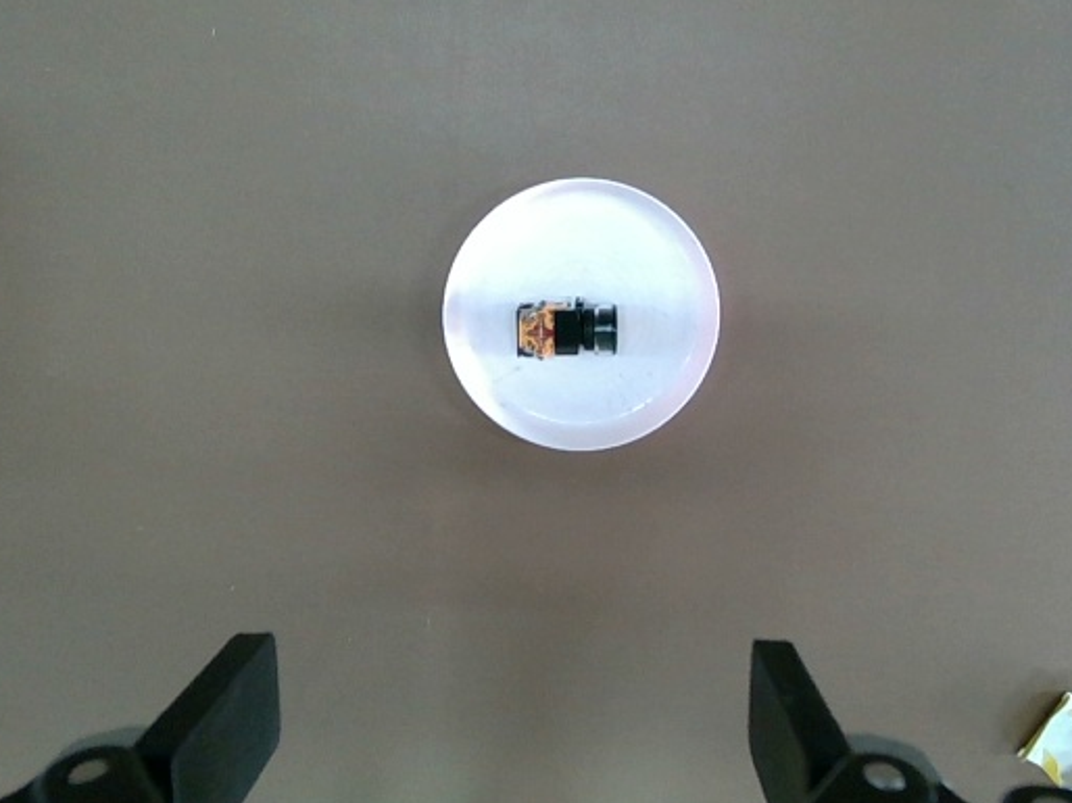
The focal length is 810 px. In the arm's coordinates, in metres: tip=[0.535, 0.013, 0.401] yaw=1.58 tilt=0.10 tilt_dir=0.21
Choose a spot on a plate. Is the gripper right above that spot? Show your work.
Plate: at (595, 238)
Spot straight below the gripper: (540, 336)
Offset right in the image ≈ 0.038 m
Offset up in the image ≈ 0.062 m
Image right, in the arm's axes = (cos(yaw), sin(yaw)) = (cos(1.58), sin(1.58)) = (-0.009, 1.000)
Image up, in the arm's axes = (-sin(yaw), cos(yaw)) = (-1.000, -0.009)
Move = offset right × image right + offset up × image up = 0.038 × (-0.009, 1.000) + 0.062 × (-1.000, -0.009) = (-0.062, 0.037) m
New position = tip + move = (0.535, 0.013) + (-0.062, 0.037) = (0.473, 0.050) m
Length of the move = √((-0.062)² + 0.037²) = 0.072 m
Lined up (within 0.02 m)? 0.072 ≥ 0.02, so no
